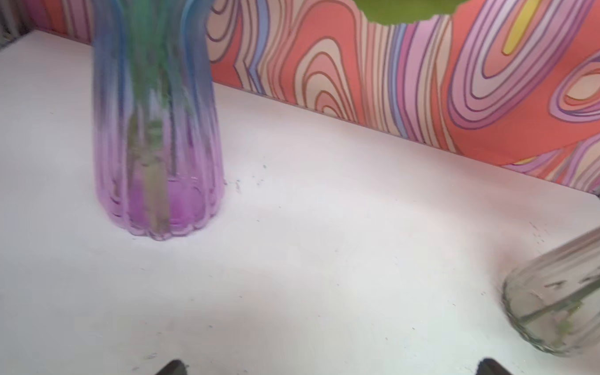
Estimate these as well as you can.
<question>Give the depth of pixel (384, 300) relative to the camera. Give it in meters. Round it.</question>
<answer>0.30 meters</answer>
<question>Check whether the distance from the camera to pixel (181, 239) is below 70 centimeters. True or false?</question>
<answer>True</answer>
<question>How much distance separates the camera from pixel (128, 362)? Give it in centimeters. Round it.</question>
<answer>22 centimeters</answer>
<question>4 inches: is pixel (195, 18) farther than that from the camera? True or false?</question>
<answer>True</answer>
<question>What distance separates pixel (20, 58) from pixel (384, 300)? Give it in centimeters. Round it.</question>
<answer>53 centimeters</answer>
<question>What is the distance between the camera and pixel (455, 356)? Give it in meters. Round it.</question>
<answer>0.28 meters</answer>
